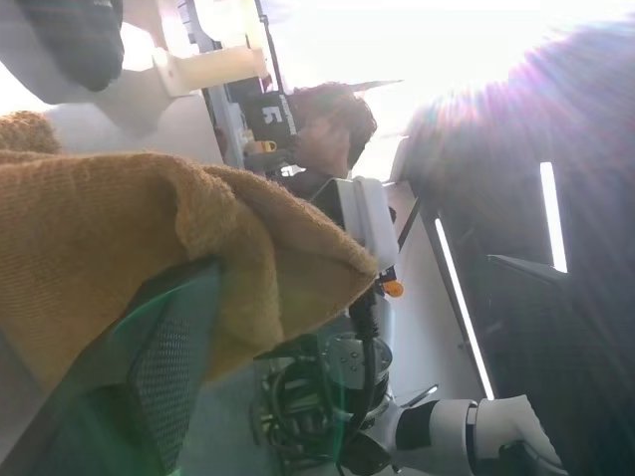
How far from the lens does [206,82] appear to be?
0.473m

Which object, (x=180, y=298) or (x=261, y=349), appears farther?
(x=261, y=349)

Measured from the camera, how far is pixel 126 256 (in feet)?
0.311

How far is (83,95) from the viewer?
229 mm

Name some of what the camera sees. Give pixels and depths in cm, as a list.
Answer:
- sock (127, 227): 9.0 cm

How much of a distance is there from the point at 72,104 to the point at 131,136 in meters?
0.073

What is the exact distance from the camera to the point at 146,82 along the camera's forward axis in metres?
0.355

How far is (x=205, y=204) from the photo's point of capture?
0.085m

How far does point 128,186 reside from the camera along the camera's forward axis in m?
0.087

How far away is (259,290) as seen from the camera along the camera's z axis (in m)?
0.105

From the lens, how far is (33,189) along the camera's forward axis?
0.084m

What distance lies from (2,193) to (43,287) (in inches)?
0.93

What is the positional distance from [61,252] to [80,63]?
18.1 cm

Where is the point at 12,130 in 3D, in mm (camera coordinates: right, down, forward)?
(-96, -34, 123)

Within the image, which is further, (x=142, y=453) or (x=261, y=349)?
(x=261, y=349)

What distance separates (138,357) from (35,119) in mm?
120

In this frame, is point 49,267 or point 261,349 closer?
point 49,267

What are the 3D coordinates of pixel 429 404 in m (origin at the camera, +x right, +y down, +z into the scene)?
(0.100, 0.150, 0.347)
